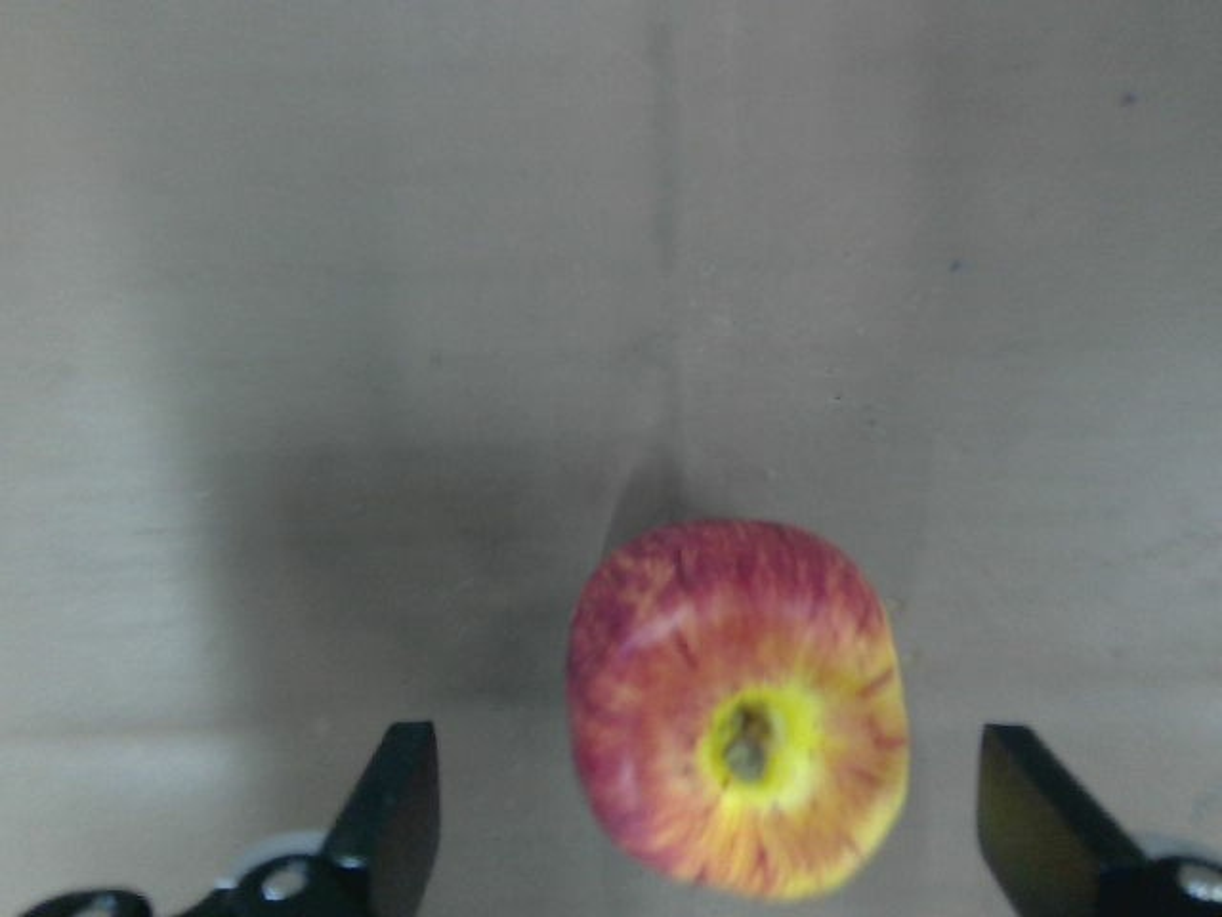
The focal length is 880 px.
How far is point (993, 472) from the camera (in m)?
0.221
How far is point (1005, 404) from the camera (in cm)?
21.8
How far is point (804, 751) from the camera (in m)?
0.184
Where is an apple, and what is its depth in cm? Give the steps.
Location: (739, 717)
Edge pixels: (569, 709), (904, 709)
Size in the image = 904 − 569 = 335 px
True size ≈ 7.3 cm
Depth = focal length × true size ÷ size in the image = 880 × 7.3 ÷ 335 = 19.2 cm
